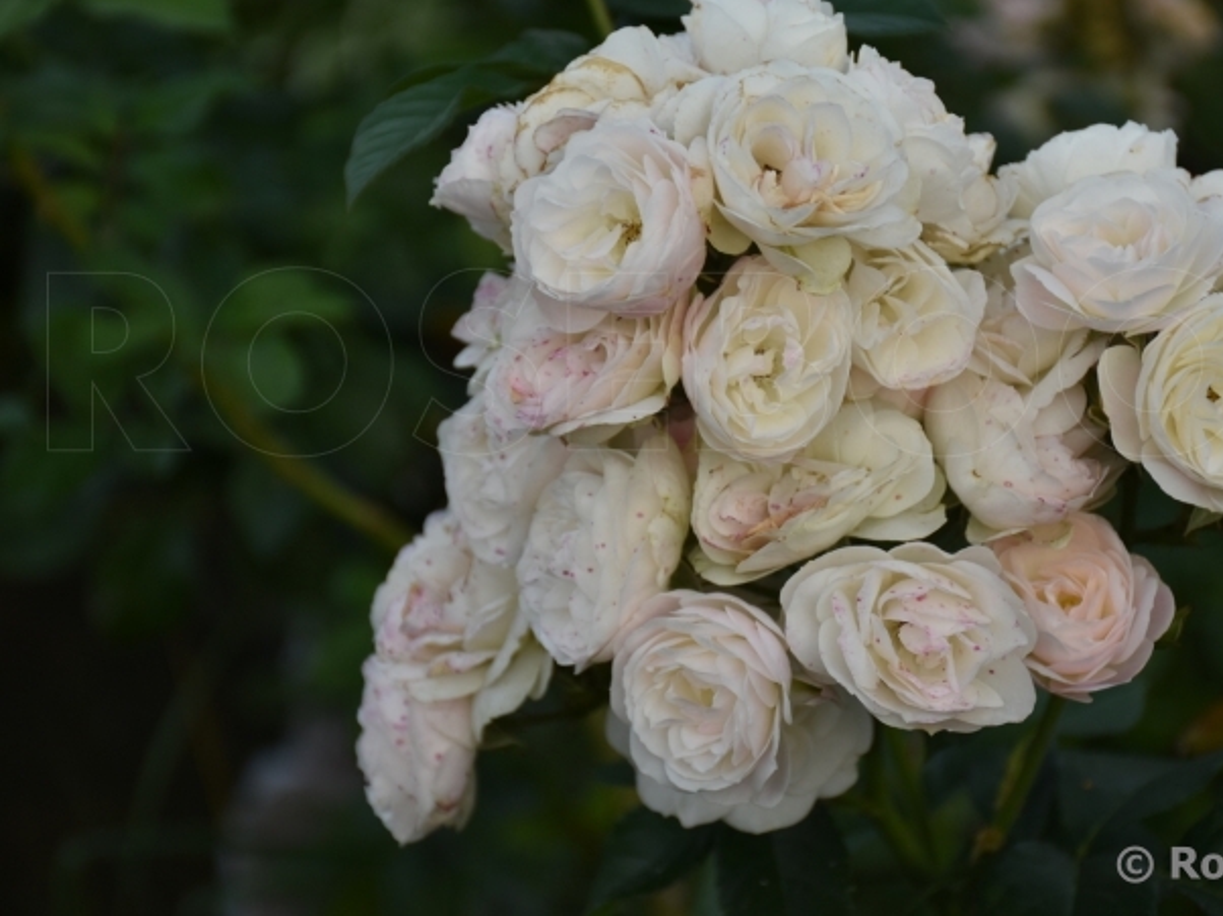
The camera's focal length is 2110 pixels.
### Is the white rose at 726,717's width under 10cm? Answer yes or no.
yes

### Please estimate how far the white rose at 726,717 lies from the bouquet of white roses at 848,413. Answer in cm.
about 7.1cm

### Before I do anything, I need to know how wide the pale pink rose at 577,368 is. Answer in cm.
about 4.3cm

